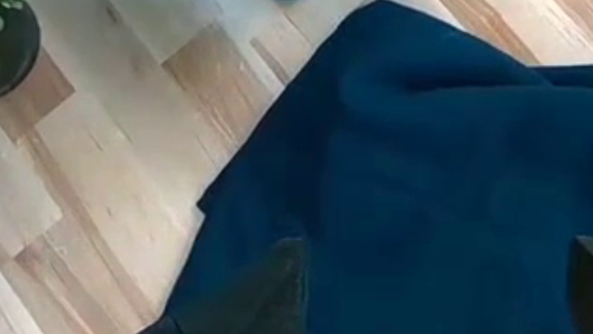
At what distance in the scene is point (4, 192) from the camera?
34.7cm

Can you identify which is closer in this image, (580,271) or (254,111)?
(580,271)

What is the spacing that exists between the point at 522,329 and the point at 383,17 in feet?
0.54

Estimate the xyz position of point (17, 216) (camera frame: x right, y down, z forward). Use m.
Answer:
(-0.144, 0.026, 0.344)

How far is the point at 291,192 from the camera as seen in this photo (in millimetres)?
300

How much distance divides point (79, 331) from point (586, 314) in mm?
291

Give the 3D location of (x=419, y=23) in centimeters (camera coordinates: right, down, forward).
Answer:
(6.0, -7.0, 29.1)

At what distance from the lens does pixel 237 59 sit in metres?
0.33

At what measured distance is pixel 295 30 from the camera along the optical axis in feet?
1.06

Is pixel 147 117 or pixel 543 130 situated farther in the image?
pixel 147 117

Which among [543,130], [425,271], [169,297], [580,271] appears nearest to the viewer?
[580,271]

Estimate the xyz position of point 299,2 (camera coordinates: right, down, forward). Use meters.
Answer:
(0.003, -0.087, 0.324)

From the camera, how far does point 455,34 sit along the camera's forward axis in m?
0.29

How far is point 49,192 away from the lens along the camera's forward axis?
34.2 centimetres

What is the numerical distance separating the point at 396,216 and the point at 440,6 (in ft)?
0.36

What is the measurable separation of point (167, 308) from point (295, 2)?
0.17m

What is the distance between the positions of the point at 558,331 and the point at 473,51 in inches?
5.44

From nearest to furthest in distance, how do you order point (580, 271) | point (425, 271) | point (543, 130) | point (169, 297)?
point (580, 271) → point (543, 130) → point (425, 271) → point (169, 297)

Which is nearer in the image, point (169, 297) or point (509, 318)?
point (509, 318)

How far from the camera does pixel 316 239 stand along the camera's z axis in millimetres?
299

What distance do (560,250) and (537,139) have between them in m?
0.06

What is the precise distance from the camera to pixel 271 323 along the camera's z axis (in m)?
0.08

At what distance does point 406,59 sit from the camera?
28.0 cm
